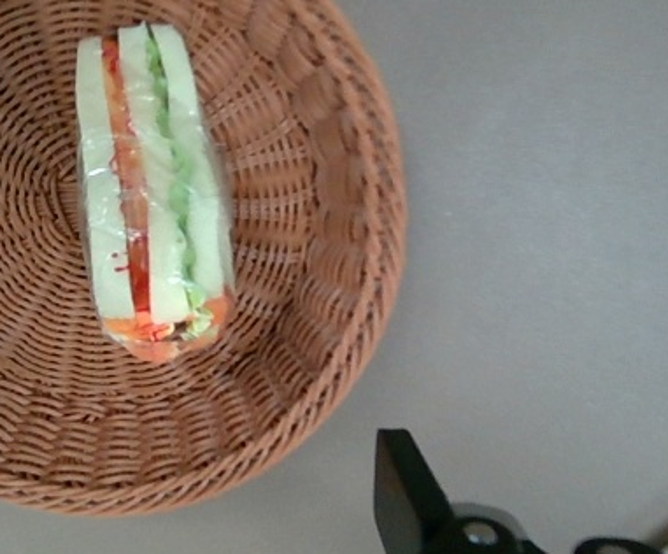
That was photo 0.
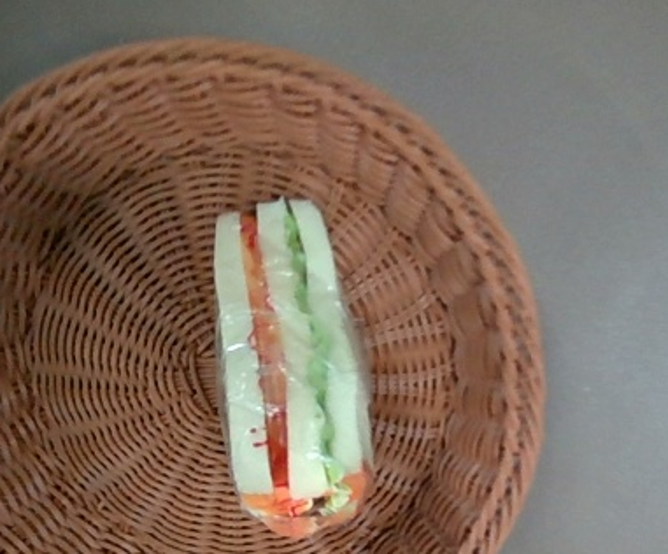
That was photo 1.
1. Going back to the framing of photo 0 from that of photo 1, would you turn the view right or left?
right
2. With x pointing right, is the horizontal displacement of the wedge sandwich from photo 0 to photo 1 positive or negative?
positive
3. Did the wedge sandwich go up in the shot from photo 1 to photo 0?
yes
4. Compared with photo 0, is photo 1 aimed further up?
yes
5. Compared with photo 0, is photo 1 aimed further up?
yes
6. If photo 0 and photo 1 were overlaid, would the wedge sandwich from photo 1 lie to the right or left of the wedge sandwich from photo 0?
right
